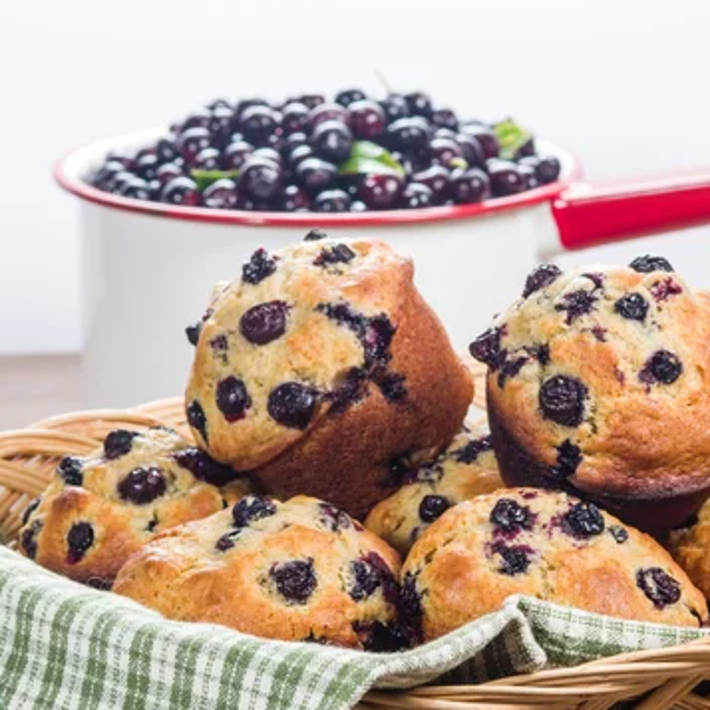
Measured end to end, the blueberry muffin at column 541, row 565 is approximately 2.8 inches.
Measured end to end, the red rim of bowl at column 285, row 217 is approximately 6.5 inches.
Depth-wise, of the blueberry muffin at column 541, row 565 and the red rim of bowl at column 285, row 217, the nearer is the blueberry muffin.
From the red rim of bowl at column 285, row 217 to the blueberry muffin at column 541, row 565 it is 7.3 inches.
